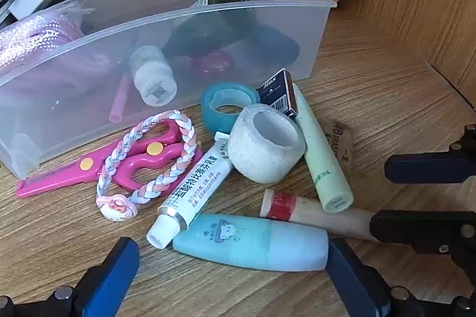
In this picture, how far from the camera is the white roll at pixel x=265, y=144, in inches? 4.5in
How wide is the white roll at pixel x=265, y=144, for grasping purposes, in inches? 1.4in
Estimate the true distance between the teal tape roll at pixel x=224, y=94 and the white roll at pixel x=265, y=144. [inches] 2.7in
